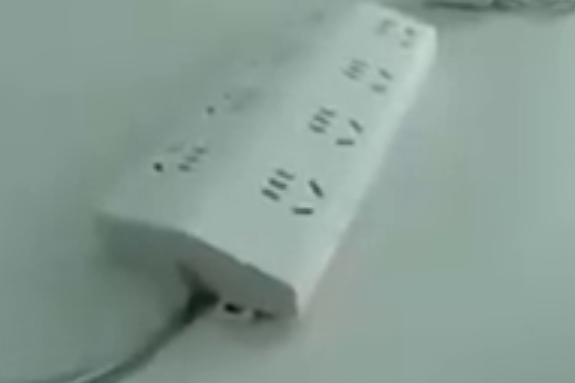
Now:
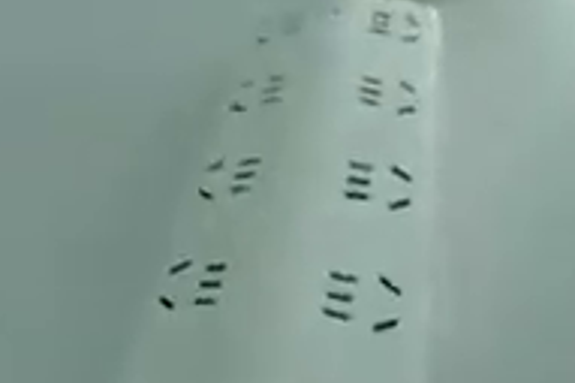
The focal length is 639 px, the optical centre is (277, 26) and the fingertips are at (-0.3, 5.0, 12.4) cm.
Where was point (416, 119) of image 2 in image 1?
[385, 97]
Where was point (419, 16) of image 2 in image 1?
[418, 31]
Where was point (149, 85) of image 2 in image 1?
[196, 45]
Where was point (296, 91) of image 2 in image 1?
[299, 59]
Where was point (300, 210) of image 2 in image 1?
[270, 128]
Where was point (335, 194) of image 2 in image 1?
[301, 124]
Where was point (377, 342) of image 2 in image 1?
[294, 219]
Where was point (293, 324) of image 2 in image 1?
[238, 192]
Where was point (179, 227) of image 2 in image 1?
[181, 125]
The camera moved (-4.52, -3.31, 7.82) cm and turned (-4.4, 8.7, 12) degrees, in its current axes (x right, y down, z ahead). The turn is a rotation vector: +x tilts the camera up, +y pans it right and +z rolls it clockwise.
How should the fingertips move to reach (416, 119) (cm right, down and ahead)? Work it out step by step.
In image 1: (385, 97)
Lens distortion: small
With the camera's turn undone = (385, 97) rotated by (4.4, -8.7, -12) degrees = (294, 34)
Parallax in x = 294 - 416 = -122 px
Pixels from centre = 294 - 277 = 17 px
Depth = (focal length * move right - pixels from centre * move ahead) / parallax = (639 * (-4.52) - 17 * 7.82) / (-122) = (-2888.28 - 132.94) / (-122) = -3021.22 / (-122) = 24.8 cm
Right of the camera = (x - centre x) * depth / focal length = (416 - 277) * 24.8 / 639 = 5.4 cm
Down from the camera = (y - centre y) * depth / focal length = (119 - 26) * 24.8 / 639 = 3.6 cm
From the fingertips = (right, down, depth) - fingertips = (5.4, 3.6, 24.8) - (-0.3, 5.0, 12.4) = (5.7, -1.4, 12.4) cm
If I closed now, would that point be between the fingertips? no
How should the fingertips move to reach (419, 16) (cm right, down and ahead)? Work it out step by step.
In image 1: (418, 31)
Lens distortion: small
With the camera's turn undone = (418, 31) rotated by (4.4, -8.7, -12) degrees = (313, -36)
Parallax in x = 313 - 419 = -106 px
Pixels from centre = 313 - 277 = 36 px
Depth = (focal length * move right - pixels from centre * move ahead) / parallax = (639 * (-4.52) - 36 * 7.82) / (-106) = (-2888.28 - 281.52) / (-106) = -3169.8 / (-106) = 29.9 cm
Right of the camera: about 6.8 cm
Down from the camera: about -0.5 cm
From the fingertips = (right, down, depth) - fingertips = (6.8, -0.5, 29.9) - (-0.3, 5.0, 12.4) = (7.1, -5.5, 17.5) cm
If I closed now, would that point be between the fingertips? no
